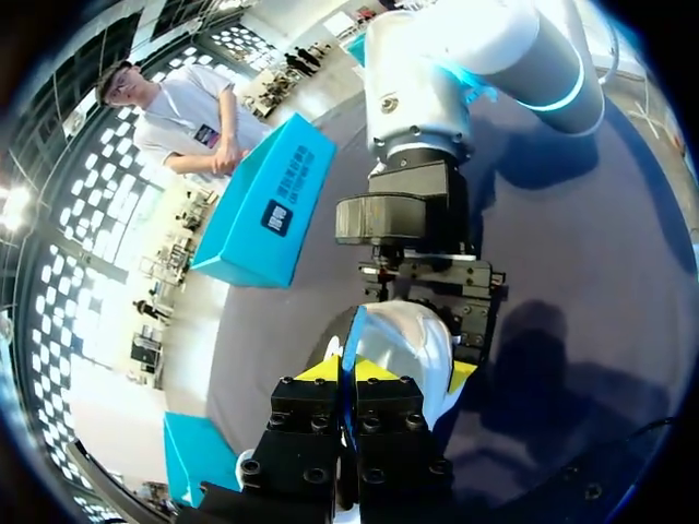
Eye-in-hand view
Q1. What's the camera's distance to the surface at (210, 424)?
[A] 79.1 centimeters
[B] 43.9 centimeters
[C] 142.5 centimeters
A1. [B] 43.9 centimeters

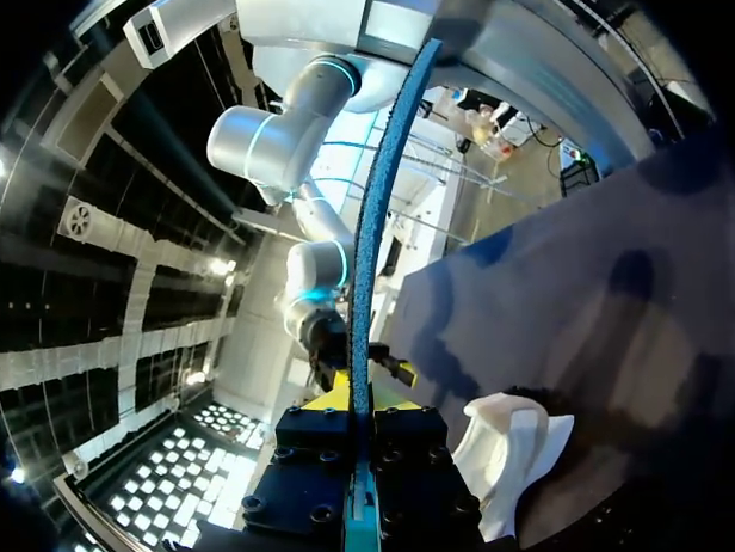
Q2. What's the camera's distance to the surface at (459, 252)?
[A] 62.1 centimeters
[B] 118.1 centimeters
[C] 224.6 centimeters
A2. [A] 62.1 centimeters

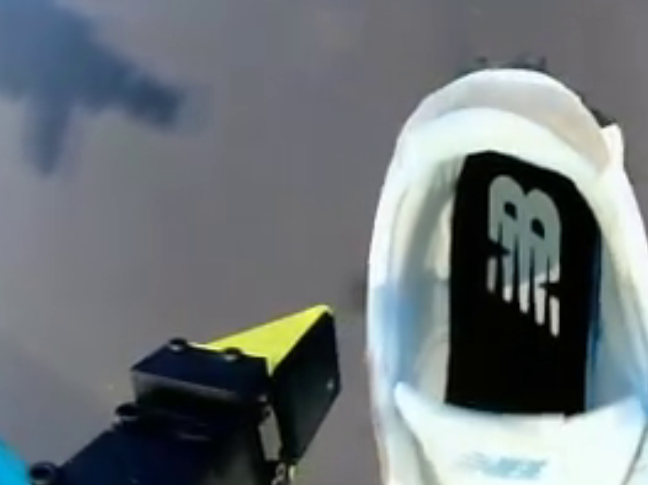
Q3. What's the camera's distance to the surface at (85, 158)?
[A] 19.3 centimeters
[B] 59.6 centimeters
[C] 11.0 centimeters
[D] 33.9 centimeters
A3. [D] 33.9 centimeters

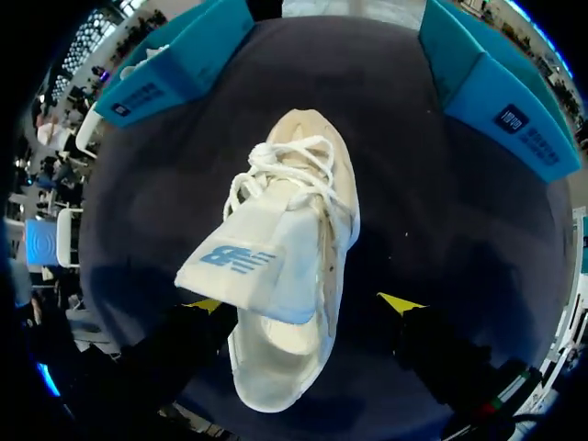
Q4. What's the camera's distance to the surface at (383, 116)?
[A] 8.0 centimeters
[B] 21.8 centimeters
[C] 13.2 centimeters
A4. [B] 21.8 centimeters

